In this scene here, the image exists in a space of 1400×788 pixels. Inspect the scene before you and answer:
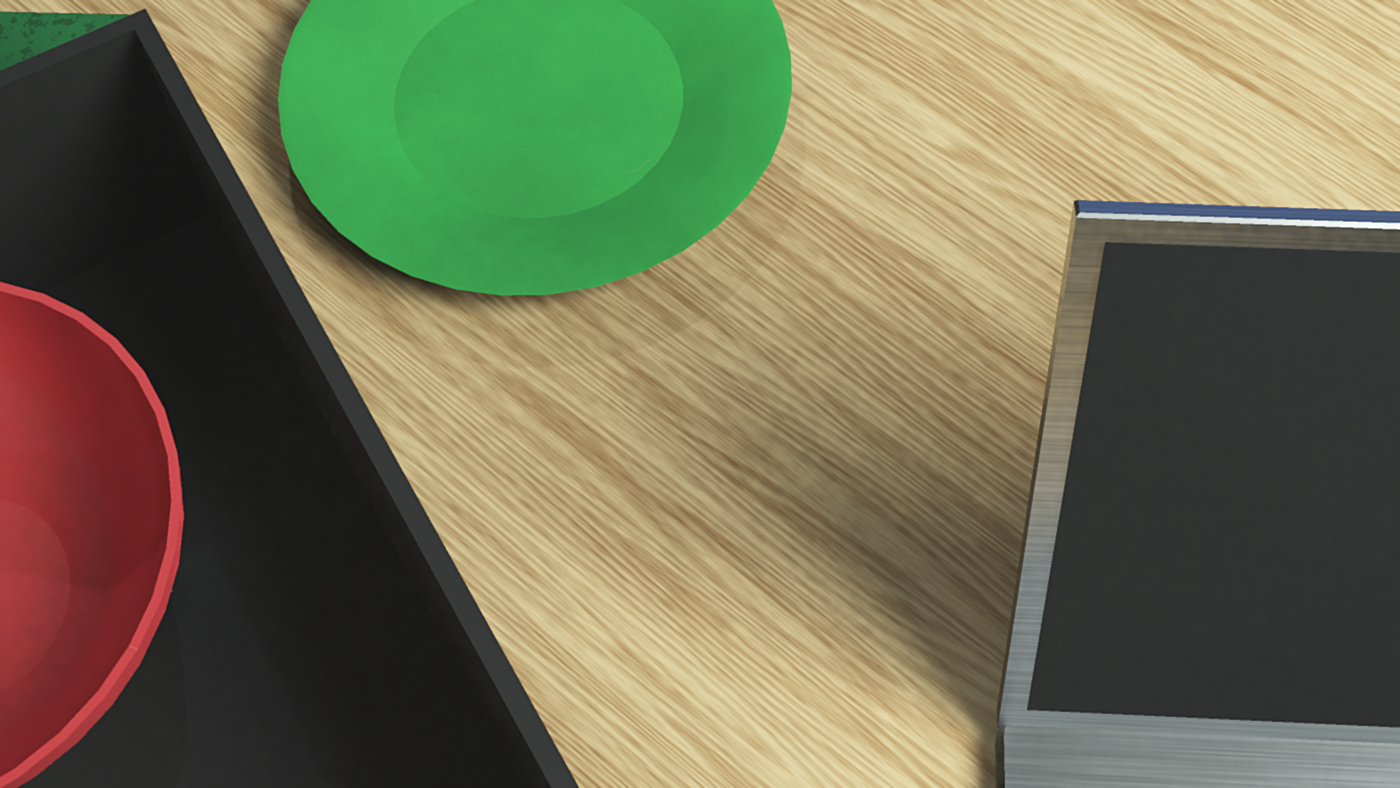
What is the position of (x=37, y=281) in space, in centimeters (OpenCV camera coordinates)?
(-26.5, -4.5, 78.1)

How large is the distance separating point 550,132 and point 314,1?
0.393 feet

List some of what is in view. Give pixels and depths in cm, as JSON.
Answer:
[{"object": "plate", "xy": [532, 131], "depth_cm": 81.9}]

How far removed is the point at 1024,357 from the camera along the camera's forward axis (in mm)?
765

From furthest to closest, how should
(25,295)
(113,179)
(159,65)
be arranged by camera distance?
(113,179), (159,65), (25,295)

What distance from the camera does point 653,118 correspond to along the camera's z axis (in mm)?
820

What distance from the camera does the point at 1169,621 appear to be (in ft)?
2.102

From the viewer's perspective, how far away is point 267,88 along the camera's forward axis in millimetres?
838

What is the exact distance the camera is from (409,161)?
0.812 metres

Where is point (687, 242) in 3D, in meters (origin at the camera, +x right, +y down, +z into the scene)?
(-0.005, -0.060, 0.773)

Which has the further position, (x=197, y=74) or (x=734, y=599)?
(x=197, y=74)

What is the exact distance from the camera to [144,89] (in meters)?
0.728

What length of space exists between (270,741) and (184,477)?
0.374 feet

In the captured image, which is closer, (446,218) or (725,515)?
(725,515)

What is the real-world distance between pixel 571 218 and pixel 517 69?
0.268ft

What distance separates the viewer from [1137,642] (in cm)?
64.8

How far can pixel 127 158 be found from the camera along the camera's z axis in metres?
0.752

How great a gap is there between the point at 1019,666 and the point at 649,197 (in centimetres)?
25.4
